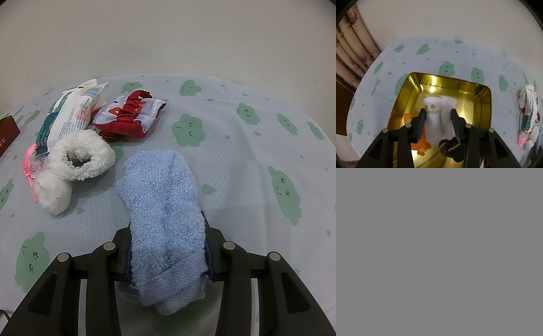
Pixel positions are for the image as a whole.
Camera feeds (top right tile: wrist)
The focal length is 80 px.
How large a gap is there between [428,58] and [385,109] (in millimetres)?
201

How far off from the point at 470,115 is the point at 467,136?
105 millimetres

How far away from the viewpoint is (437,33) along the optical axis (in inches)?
11.08

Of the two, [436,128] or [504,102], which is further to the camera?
[504,102]

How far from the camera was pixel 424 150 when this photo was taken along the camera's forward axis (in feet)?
0.349

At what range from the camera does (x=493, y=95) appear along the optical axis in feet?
0.580

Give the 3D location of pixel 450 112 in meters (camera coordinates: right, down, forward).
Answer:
(0.020, 0.037, 0.123)

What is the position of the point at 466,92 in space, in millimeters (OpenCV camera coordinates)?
(67, 8, 178)

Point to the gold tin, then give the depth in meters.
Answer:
(484,98), 0.151 meters

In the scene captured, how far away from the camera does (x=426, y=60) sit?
0.241 metres

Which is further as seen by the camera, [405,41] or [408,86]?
[405,41]

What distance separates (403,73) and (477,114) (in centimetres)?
23.0

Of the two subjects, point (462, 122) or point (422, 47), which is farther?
point (422, 47)

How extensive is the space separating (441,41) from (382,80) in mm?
260

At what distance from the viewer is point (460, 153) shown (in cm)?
10.8

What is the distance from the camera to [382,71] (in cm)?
23.0

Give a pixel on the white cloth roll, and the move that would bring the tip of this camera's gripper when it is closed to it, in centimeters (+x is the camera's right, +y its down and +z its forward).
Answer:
[437, 116], offset (-0.1, 0.5, -1.9)

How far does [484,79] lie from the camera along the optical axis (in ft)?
0.651

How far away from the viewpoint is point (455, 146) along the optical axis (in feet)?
0.378
